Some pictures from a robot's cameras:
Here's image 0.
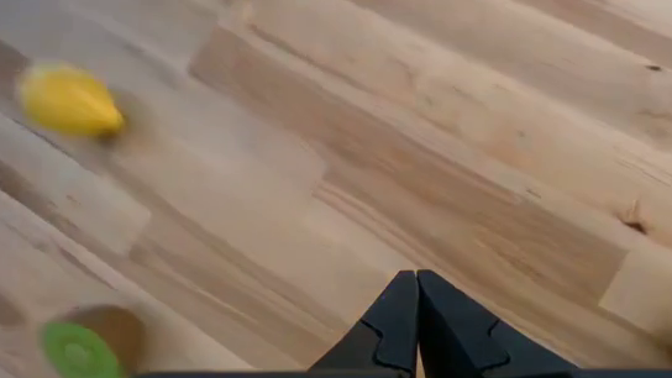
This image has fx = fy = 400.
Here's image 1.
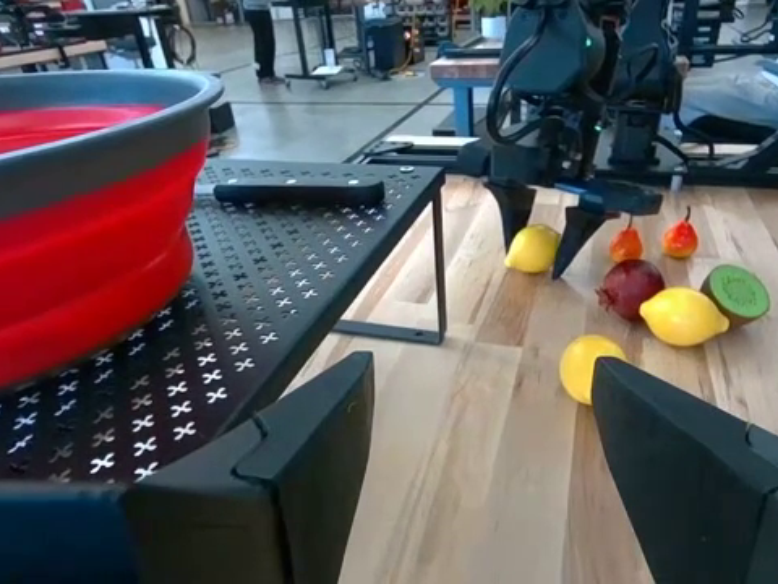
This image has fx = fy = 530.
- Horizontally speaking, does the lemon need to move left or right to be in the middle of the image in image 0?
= right
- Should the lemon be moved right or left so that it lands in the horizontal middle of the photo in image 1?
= left
